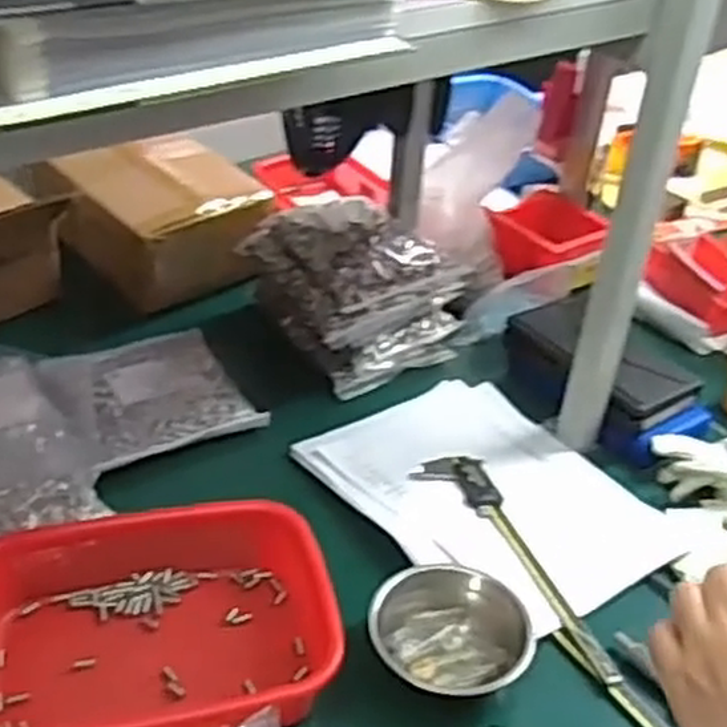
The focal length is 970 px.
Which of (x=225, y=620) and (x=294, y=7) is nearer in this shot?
(x=294, y=7)

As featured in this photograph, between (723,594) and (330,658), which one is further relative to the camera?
(330,658)

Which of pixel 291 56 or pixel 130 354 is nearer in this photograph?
pixel 291 56

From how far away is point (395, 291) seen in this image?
1.013 metres

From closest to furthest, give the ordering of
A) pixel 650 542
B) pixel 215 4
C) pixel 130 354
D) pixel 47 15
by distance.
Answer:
1. pixel 47 15
2. pixel 215 4
3. pixel 650 542
4. pixel 130 354

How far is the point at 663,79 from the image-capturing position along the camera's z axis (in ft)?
2.554

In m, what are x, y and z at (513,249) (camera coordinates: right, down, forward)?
(0.181, -0.138, 1.208)

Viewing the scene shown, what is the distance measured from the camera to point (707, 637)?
0.453m

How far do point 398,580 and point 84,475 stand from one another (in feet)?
1.040

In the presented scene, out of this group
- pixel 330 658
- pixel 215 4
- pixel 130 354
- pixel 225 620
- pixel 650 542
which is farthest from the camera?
pixel 130 354

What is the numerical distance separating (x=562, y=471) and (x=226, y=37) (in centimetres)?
58.6

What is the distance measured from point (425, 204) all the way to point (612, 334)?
30.0 centimetres

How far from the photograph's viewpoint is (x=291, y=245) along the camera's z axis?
107.5 cm

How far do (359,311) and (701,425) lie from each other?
1.208ft

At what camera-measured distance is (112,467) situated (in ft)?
2.988

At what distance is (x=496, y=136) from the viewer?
112.1 cm

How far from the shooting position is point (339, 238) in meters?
1.049

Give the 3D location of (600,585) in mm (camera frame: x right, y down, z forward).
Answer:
(204, 194, 850)

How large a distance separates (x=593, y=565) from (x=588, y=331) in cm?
21.7

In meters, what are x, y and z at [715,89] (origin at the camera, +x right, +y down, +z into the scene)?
(0.699, -0.543, 2.018)

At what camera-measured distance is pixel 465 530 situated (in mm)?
892

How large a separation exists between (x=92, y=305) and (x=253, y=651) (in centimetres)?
53.5

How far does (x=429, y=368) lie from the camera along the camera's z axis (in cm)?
109.5
